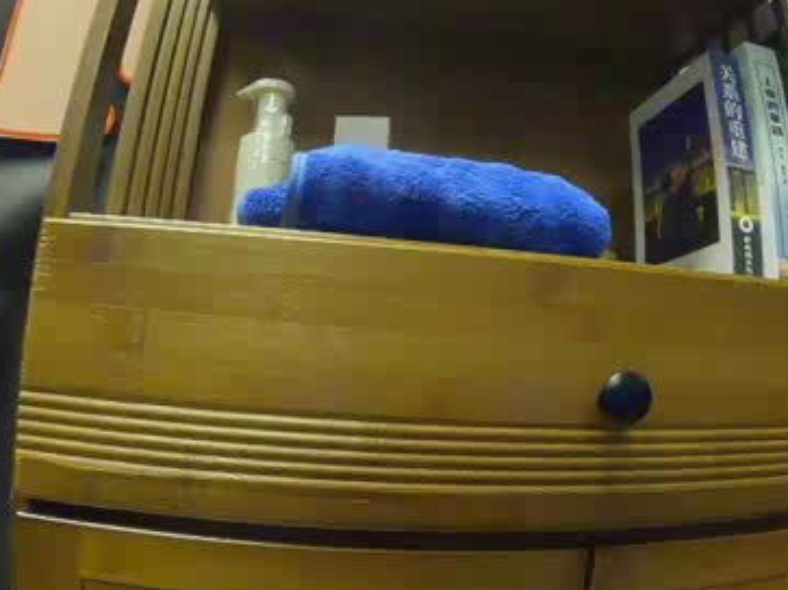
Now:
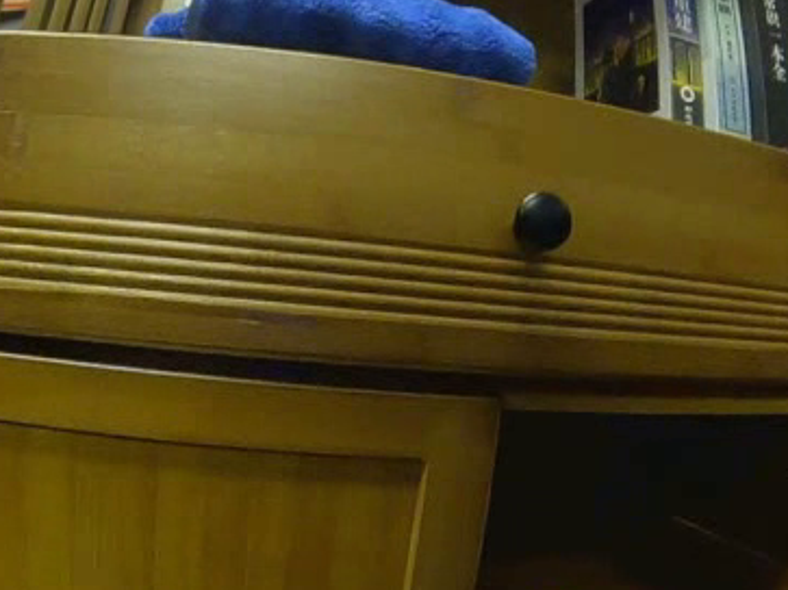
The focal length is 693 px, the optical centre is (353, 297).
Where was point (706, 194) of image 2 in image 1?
[771, 344]
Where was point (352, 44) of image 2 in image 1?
[442, 229]
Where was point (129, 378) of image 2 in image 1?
[253, 551]
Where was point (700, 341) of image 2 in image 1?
[764, 483]
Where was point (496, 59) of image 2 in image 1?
[574, 232]
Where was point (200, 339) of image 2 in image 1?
[319, 516]
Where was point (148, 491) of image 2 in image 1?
out of view
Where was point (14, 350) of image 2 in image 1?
[142, 524]
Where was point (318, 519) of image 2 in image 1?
out of view
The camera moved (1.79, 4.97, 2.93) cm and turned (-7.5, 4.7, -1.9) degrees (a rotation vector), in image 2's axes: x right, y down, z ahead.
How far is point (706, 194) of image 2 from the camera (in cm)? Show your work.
In image 1: (771, 344)
Lens distortion: too large to triangulate
Depth ≈ 30.0 cm
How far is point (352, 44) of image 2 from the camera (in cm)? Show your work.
In image 1: (442, 229)
Lens distortion: too large to triangulate
Depth ≈ 30.5 cm
